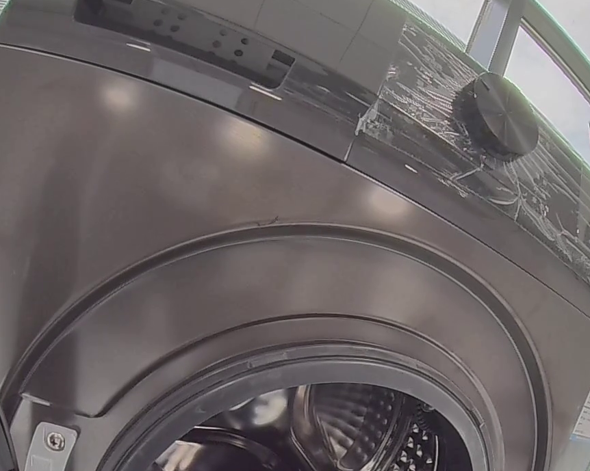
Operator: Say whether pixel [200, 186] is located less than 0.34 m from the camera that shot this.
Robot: Yes
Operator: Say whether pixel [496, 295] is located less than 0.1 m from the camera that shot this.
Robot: No
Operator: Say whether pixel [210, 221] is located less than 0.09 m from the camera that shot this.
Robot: No
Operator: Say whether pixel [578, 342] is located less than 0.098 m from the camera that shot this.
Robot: No
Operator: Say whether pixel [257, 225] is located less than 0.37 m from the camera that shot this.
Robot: Yes
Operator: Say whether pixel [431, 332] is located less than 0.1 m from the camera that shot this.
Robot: No
